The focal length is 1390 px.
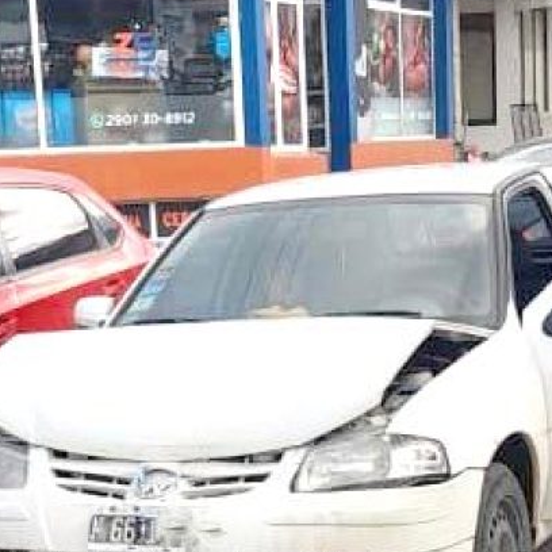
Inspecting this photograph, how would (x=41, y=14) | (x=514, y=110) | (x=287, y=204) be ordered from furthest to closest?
(x=514, y=110) → (x=41, y=14) → (x=287, y=204)

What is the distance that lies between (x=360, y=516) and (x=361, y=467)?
0.15 meters

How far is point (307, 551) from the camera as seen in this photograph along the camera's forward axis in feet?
13.3

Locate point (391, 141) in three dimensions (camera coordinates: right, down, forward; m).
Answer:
(1.90, -2.21, 22.68)

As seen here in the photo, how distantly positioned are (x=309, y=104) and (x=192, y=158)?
3735 millimetres

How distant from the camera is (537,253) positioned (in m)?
5.74

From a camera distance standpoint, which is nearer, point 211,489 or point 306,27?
point 211,489

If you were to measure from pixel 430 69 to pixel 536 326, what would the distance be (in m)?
19.8

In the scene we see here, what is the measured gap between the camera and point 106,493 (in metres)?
4.19

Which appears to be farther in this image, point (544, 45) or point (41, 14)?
point (544, 45)

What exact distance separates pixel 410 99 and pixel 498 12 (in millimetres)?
6180

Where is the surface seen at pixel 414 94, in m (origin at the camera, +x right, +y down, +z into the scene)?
(2.39, -3.13, 23.76)

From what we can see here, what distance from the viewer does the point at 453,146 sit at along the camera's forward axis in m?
24.6

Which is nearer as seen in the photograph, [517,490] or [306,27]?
[517,490]

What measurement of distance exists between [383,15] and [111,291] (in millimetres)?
16272

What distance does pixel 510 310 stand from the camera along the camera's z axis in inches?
198

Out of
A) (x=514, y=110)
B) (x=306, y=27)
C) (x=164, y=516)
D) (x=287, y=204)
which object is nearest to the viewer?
(x=164, y=516)

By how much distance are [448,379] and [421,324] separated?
0.39 m

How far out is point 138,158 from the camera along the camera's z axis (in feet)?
59.1

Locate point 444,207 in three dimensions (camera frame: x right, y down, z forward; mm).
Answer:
(673, -273, 5511)

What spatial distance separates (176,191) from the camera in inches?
717

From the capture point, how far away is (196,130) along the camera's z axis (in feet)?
60.5

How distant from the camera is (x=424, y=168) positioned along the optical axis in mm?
6204
